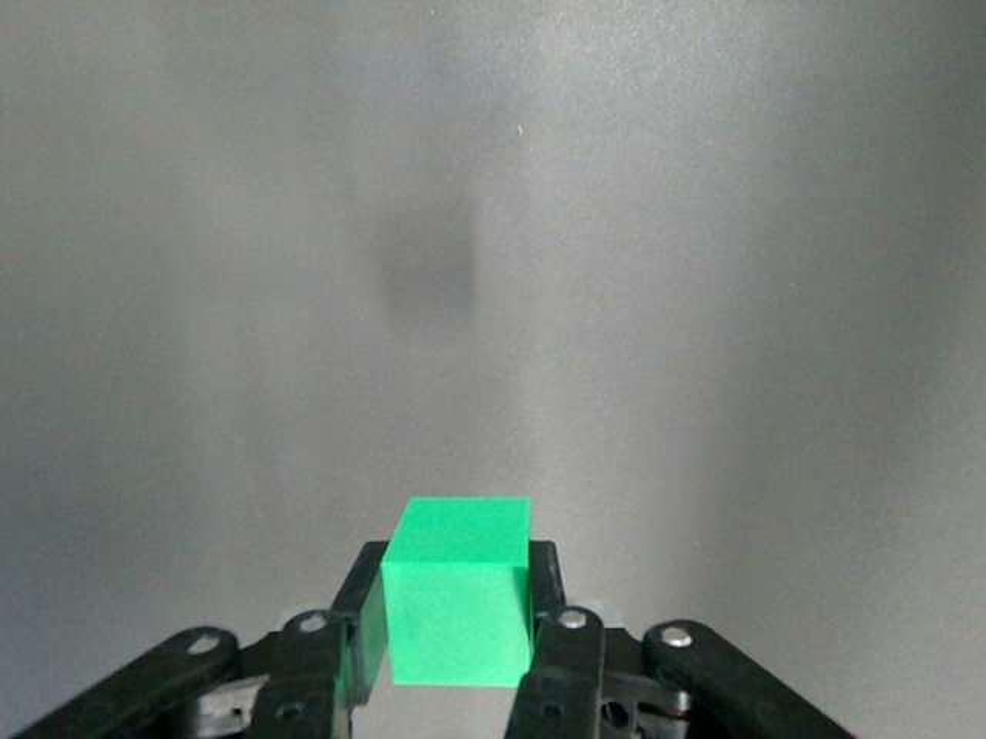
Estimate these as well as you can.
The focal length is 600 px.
What does the green cube measure across in centimetres? No need to be exact. -> Just about 3 centimeters.
What's the z-distance of the green cube from the camera in centimetres? No need to be exact. -> Close to 14 centimeters.
